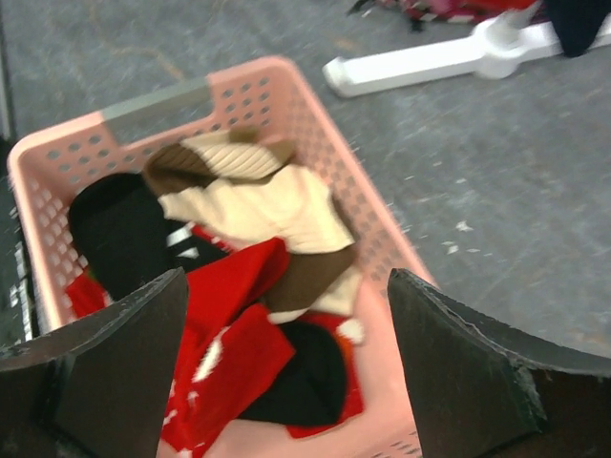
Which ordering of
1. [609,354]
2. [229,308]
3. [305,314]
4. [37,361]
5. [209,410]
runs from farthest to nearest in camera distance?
1. [609,354]
2. [305,314]
3. [229,308]
4. [209,410]
5. [37,361]

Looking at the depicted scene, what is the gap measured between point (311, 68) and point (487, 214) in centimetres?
22.4

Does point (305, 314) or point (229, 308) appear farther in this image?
point (305, 314)

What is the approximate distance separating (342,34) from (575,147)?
0.857ft

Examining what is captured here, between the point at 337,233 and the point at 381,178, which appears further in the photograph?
the point at 381,178

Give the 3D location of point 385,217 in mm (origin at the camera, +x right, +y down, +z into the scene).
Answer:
(51, -8, 268)

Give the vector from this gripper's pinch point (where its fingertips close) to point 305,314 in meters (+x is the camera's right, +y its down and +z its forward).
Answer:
(0.006, 0.046, 0.158)

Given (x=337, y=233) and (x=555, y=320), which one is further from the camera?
(x=555, y=320)

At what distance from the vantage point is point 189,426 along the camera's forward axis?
22.1 centimetres

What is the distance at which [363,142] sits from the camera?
1.284 feet

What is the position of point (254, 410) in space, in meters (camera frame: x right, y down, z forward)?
(-0.035, 0.122, 0.275)

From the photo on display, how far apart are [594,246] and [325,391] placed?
270 millimetres

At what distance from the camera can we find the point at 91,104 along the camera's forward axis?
1.266 ft

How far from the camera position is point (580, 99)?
434 mm

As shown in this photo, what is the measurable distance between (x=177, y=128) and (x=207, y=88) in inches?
1.61

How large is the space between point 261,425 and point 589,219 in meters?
0.333

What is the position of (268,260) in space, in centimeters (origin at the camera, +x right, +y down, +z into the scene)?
(-2.5, 2.1, 27.6)

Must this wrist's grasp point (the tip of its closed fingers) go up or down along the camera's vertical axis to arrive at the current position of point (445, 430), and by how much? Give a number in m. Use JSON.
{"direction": "down", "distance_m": 0.030}

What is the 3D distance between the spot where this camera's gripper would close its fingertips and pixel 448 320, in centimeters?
6.7

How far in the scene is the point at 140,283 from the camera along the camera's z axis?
28.8cm

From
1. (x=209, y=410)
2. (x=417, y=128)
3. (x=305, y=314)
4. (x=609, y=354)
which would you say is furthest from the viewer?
(x=417, y=128)

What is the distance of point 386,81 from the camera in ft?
1.336

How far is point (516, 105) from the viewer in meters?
0.424

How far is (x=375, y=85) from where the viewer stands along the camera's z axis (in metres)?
0.408

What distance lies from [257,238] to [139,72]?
0.730 feet

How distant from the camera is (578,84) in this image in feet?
1.448

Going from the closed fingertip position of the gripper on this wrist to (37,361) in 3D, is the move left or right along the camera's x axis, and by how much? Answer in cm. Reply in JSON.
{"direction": "left", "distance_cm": 3.8}
